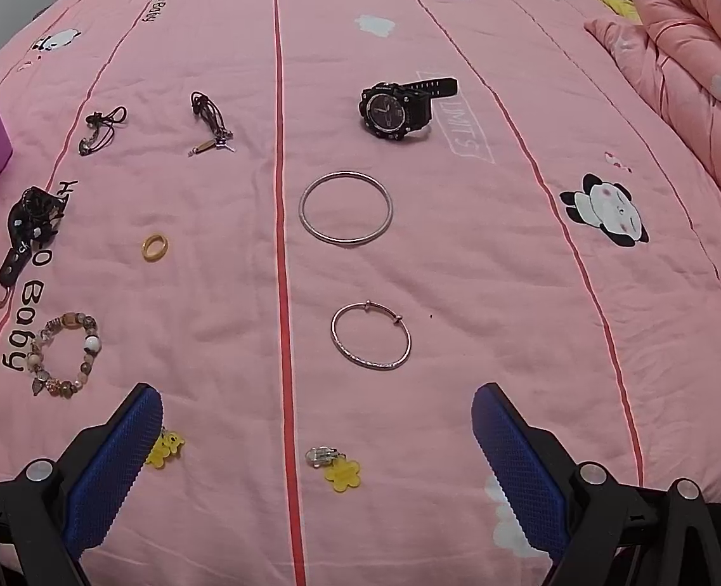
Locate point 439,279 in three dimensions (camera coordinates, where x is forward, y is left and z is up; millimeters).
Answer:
(276, -57, 9)

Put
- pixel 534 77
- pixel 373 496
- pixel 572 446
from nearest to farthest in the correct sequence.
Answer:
pixel 373 496 < pixel 572 446 < pixel 534 77

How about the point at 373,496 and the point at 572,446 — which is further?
the point at 572,446

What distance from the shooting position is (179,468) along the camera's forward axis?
0.643 ft

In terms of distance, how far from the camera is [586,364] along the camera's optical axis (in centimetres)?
25.4

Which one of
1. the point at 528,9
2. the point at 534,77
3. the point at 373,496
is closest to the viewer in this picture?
the point at 373,496

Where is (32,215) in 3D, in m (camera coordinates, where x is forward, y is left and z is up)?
(0.249, 0.288, 0.069)

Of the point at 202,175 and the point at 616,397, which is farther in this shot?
the point at 202,175

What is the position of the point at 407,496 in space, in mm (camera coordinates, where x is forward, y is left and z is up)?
(203, -30, -117)

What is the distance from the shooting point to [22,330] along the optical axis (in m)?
0.218

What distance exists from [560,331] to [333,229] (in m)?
0.189

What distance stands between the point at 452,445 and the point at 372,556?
8.2 centimetres

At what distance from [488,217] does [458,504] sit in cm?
22.1

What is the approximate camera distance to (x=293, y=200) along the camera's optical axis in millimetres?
298

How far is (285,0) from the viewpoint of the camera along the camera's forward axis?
0.499 meters

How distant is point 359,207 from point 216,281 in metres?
0.124

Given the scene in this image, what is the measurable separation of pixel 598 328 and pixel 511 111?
0.875 ft

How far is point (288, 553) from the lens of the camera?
18.1 cm

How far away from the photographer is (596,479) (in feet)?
0.222

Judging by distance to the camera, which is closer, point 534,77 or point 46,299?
point 46,299

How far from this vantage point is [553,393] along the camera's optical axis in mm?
242

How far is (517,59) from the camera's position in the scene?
0.470 meters

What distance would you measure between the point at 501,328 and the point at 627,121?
0.455 meters
